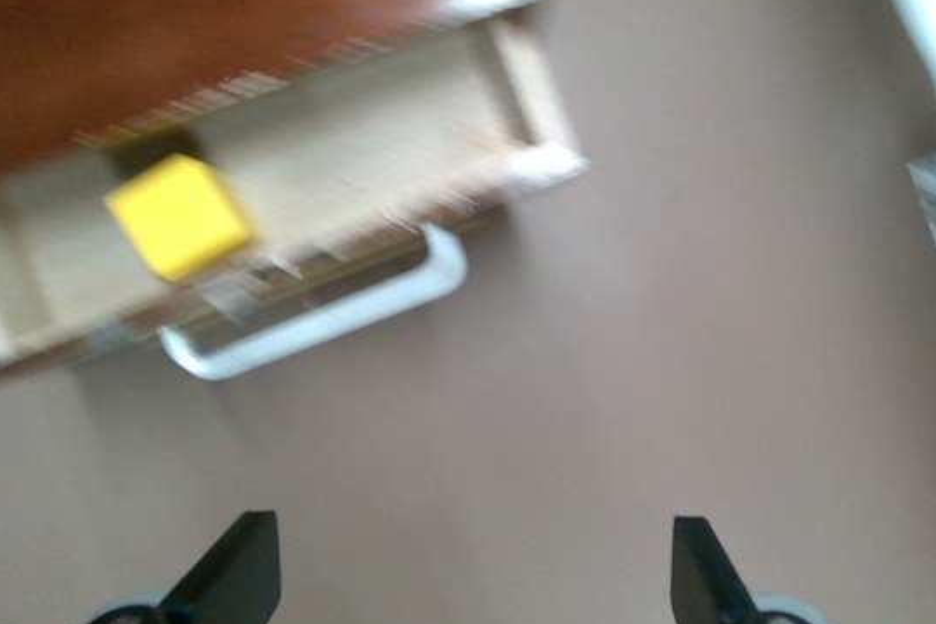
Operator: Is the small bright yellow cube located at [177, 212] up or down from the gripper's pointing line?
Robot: up
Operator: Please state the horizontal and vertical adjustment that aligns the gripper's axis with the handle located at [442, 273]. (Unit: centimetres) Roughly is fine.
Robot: left 5, up 3
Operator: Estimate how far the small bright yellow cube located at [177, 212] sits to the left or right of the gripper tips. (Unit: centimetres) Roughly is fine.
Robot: left 17
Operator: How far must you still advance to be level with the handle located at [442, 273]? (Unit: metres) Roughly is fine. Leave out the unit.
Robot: 0.33
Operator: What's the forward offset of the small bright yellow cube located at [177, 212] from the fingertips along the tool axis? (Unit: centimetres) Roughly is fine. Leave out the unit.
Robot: 20
